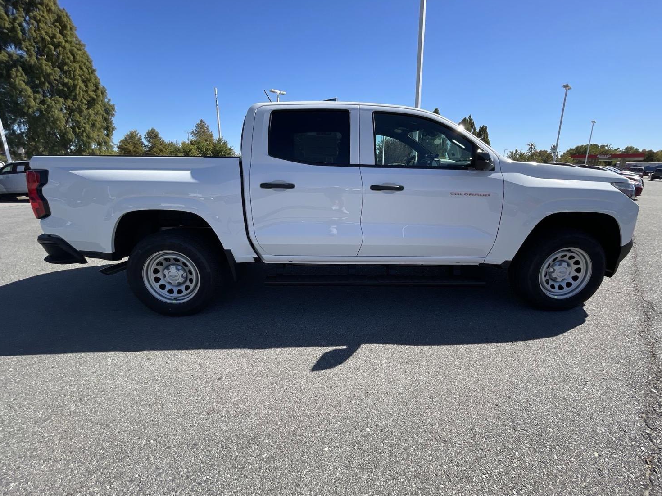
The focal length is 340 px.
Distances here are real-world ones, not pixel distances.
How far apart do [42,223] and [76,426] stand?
2.16 m

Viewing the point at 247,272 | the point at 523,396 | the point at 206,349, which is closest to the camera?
the point at 523,396

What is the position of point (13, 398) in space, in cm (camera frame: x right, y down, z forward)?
(-221, 105, 244)

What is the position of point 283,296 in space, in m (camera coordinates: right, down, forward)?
(-0.57, 0.58, 4.09)

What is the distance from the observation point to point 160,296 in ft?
11.7

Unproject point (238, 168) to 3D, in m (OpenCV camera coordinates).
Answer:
(-0.89, -0.77, 3.28)

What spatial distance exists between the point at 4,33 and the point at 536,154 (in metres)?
51.0

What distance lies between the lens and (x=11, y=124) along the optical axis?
81.4 feet

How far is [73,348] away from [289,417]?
7.15 ft

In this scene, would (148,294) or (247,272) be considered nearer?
(148,294)

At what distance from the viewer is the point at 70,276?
194 inches

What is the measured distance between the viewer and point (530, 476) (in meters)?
1.78

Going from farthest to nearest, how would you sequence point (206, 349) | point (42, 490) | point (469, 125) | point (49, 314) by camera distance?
1. point (469, 125)
2. point (49, 314)
3. point (206, 349)
4. point (42, 490)

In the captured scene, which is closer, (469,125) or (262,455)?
(262,455)

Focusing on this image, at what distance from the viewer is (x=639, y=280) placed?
4633 mm

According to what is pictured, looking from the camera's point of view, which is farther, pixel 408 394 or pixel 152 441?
pixel 408 394

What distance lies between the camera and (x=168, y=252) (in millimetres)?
3457

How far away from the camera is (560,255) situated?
3.51m

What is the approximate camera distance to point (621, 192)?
3334 mm

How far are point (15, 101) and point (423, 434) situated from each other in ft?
109

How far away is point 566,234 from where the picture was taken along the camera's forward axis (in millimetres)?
3413

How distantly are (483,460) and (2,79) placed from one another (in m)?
34.5

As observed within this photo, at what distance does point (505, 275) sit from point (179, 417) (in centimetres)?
438
